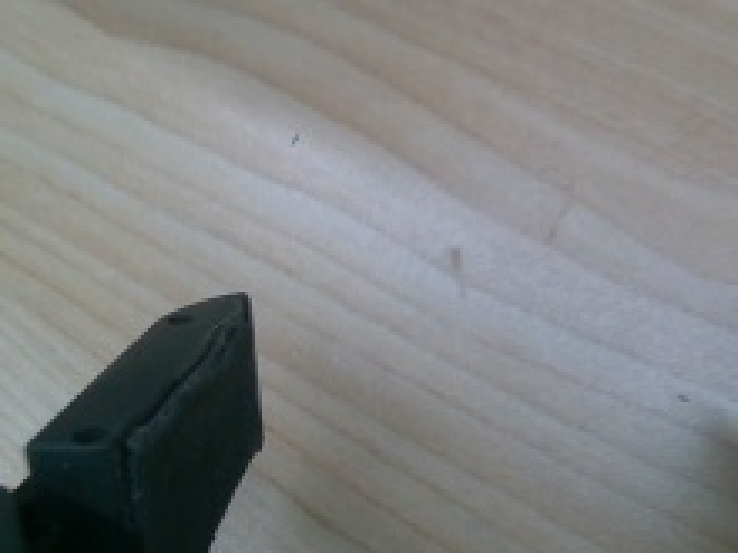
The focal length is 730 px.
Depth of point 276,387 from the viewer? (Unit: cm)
~12 centimeters
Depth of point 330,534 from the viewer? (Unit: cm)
~11 centimeters
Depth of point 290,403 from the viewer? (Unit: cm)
~12 centimeters
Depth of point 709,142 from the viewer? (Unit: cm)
~13 centimeters
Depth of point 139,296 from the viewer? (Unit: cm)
~13 centimeters
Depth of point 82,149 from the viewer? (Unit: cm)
~15 centimeters
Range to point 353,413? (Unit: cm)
~12 centimeters
